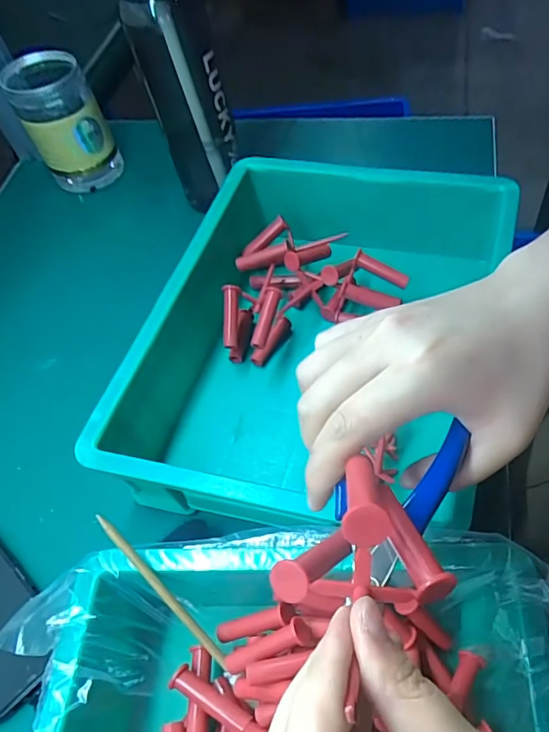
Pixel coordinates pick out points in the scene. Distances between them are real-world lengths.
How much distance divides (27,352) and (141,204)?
0.688ft

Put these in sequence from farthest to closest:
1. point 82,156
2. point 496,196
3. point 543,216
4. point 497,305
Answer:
point 543,216 > point 82,156 > point 496,196 > point 497,305

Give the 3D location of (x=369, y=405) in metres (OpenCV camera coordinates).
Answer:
(0.040, 0.018, 0.201)

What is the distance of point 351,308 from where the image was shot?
467mm

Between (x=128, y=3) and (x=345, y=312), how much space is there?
0.955 feet

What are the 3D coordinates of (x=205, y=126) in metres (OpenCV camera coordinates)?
(-0.058, -0.222, 0.562)

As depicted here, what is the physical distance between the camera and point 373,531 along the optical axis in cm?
16.0

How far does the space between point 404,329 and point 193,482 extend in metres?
0.175

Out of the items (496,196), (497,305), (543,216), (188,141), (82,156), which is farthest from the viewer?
(543,216)

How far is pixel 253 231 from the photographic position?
0.541 metres

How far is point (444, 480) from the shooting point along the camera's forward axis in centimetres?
20.6

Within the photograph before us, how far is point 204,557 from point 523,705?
19.1 centimetres

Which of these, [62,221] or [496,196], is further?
[62,221]

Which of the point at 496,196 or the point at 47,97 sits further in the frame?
the point at 47,97

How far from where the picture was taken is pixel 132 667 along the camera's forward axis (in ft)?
0.876

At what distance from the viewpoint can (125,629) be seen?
278 millimetres

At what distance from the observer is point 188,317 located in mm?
456

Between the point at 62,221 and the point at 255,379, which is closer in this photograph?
the point at 255,379

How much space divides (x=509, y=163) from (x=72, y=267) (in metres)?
1.486

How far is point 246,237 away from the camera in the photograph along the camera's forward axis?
0.537 metres

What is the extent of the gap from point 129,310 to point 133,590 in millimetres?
364

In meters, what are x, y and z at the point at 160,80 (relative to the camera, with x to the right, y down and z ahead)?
(-0.094, -0.249, 0.541)

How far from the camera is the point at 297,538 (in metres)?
0.284
